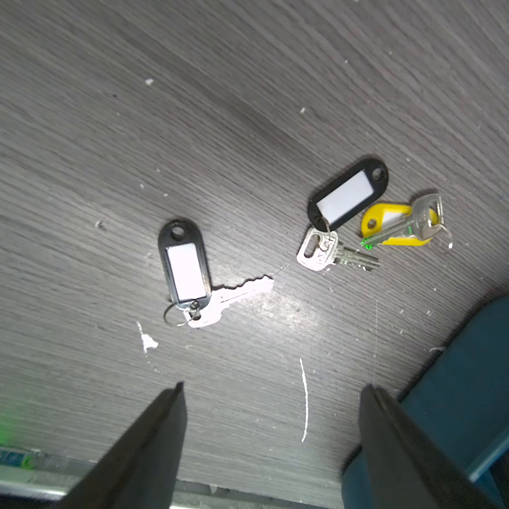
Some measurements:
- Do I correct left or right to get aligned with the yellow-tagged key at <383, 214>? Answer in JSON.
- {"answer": "right"}
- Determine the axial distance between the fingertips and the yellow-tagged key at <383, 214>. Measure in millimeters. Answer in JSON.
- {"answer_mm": 90}
